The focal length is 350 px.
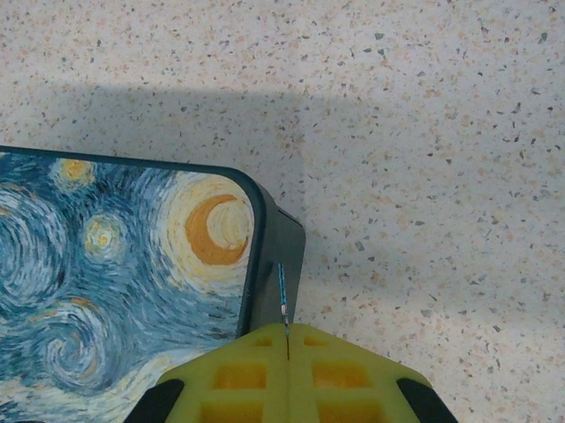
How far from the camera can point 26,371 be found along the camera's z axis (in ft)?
0.34

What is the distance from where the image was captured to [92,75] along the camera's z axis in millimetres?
212

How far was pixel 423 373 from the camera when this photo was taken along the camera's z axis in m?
0.14

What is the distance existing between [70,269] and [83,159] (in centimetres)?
3.5

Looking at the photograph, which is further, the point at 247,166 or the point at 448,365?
the point at 247,166

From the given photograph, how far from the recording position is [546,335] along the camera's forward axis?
0.14 meters

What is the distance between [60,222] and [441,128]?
158mm

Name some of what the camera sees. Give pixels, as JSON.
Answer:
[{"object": "key", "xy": [282, 292]}]

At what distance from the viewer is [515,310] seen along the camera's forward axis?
140 mm

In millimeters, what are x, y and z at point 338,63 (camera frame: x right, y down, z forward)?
(28, -77, 175)

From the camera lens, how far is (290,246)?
131mm

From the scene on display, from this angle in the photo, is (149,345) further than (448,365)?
No

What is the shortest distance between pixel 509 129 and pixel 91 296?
0.578 feet

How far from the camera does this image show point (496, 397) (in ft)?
0.45

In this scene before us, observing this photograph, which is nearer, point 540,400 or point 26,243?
point 26,243

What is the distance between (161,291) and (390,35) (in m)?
0.16

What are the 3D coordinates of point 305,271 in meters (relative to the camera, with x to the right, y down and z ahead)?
(0.010, 0.027, 0.162)

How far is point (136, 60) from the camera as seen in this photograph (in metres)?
0.21
